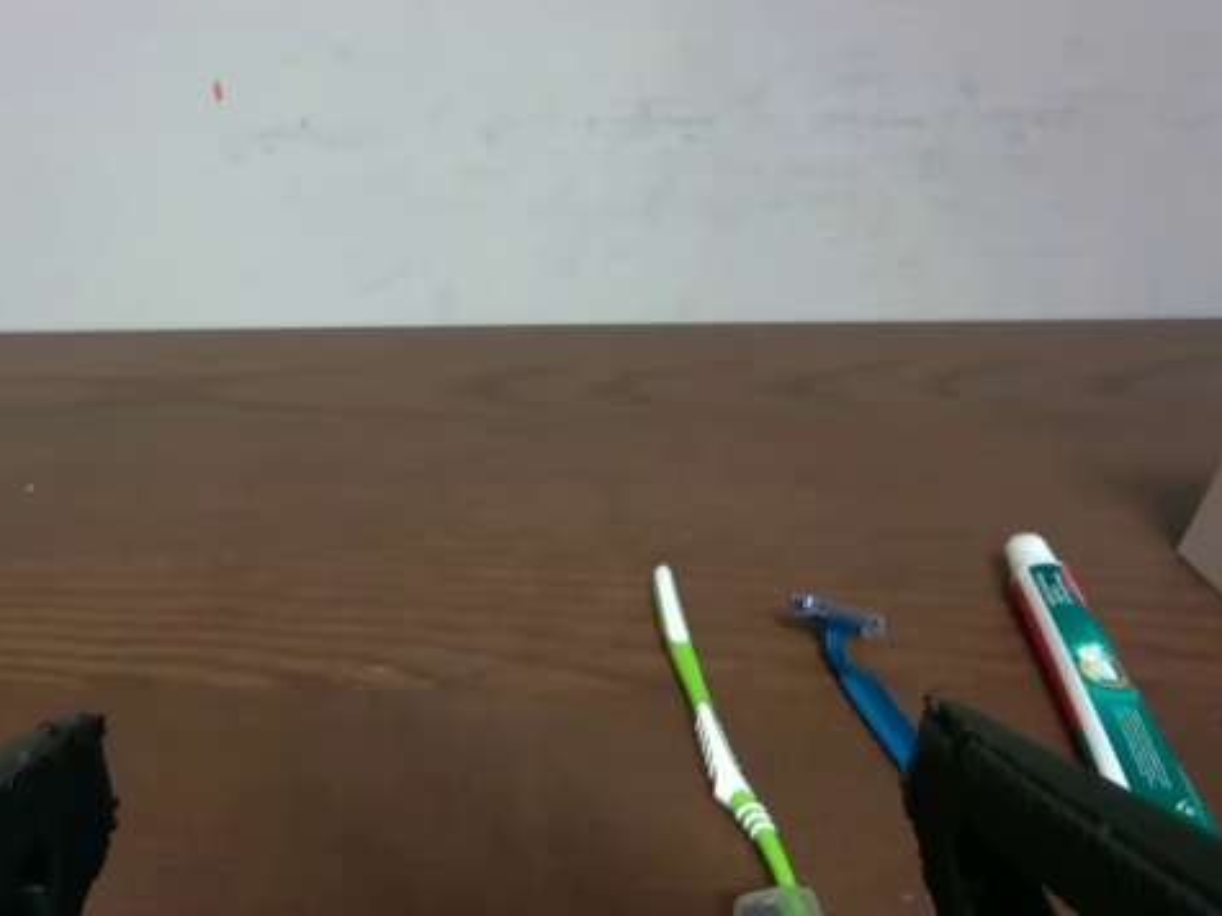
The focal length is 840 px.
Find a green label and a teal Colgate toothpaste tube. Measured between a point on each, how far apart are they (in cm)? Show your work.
Green label: pixel (1158, 778), depth ≈ 26.3 cm
Teal Colgate toothpaste tube: pixel (1117, 734), depth ≈ 27.5 cm
Difference in the image plane ≈ 1.1 cm
Depth difference = 27.5 - 26.3 = 1.2 cm
Total distance = sqrt(difference in the image plane^2 + depth difference^2) = sqrt(1.1^2 + 1.2^2) = 1.6 cm
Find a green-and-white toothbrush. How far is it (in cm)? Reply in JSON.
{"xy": [677, 634], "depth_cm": 32.9}
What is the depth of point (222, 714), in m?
0.313
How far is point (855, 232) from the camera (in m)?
0.574
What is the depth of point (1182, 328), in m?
0.585
